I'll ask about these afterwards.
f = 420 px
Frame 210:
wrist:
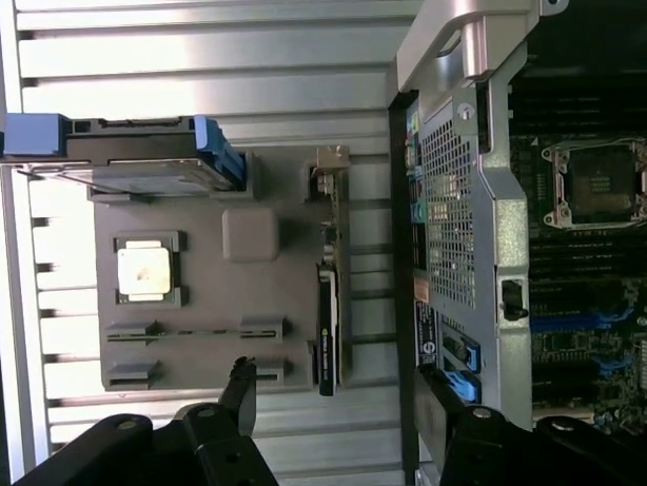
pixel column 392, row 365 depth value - 37.2 centimetres.
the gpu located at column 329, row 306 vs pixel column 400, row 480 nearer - The gpu located at column 329, row 306.
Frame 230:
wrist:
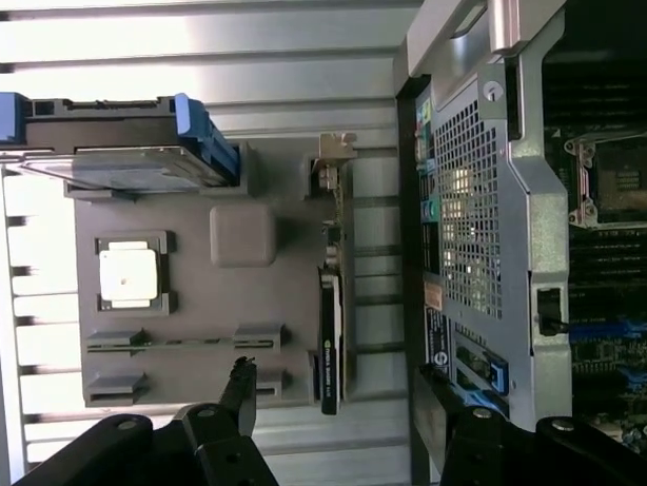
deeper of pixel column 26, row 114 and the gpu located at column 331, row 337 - The gpu located at column 331, row 337.
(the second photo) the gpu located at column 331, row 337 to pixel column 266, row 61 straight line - 22.2 centimetres.
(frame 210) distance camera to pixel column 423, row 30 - 24.1 centimetres.
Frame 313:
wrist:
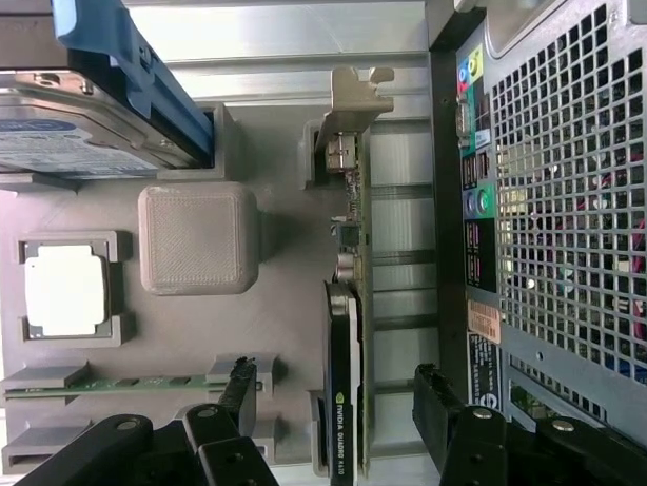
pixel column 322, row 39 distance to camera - 24.8 centimetres.
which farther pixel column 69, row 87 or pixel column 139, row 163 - Pixel column 139, row 163.
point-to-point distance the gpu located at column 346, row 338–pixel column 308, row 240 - 8.8 centimetres.
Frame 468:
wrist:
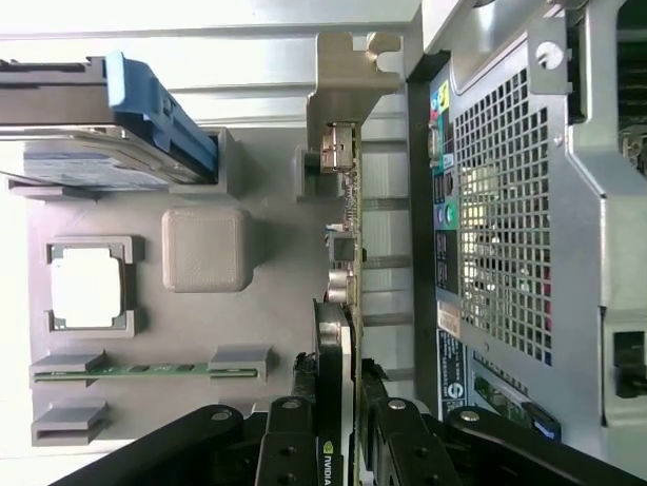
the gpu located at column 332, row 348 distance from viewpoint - 13.7 centimetres.
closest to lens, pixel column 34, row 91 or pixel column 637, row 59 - Pixel column 34, row 91.
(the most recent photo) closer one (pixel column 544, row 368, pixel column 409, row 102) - Pixel column 544, row 368.
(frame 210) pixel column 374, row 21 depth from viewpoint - 36.2 centimetres.
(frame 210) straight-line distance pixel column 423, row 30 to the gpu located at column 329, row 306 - 18.1 centimetres.
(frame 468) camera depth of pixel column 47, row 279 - 26.9 centimetres.
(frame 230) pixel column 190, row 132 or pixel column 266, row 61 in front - Pixel column 190, row 132.
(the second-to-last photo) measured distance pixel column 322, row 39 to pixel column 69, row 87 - 18.1 centimetres.
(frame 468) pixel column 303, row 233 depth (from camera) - 28.0 centimetres.
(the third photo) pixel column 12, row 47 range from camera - 9.1 centimetres.
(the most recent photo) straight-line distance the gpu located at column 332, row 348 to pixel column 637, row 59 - 28.7 centimetres.
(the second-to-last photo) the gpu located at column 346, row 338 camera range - 17.0 centimetres.
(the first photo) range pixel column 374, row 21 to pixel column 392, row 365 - 30.3 centimetres.
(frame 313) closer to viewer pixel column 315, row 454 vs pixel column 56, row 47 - Pixel column 56, row 47.
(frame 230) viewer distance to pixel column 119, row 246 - 30.8 centimetres.
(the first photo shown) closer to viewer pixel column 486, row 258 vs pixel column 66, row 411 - Pixel column 486, row 258.
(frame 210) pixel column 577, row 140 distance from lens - 35.3 centimetres.
